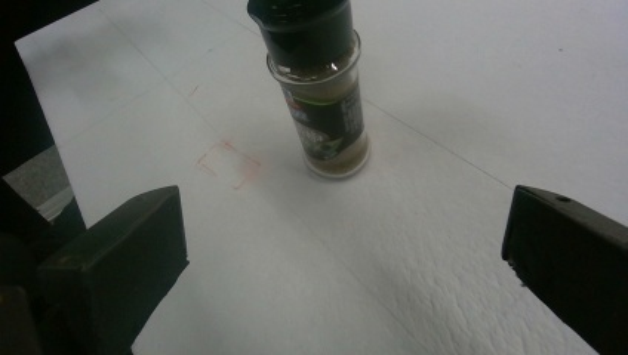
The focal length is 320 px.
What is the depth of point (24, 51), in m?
0.376
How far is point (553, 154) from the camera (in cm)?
17.7
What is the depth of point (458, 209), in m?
0.170
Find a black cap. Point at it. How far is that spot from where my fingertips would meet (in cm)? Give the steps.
Where the fingertips would meet: pixel (338, 196), depth ≈ 11.2 cm
Black cap: pixel (305, 25), depth ≈ 11.5 cm
Forward = object depth - fingertip depth = 11.5 - 11.2 = 0.3 cm
Right of the fingertips ≈ -1.2 cm
Down from the fingertips ≈ -6.1 cm
Straight-line distance = √(forward² + right² + down²) = √(0.3² + (-1.2)² + (-6.1)²) = 6.2 cm
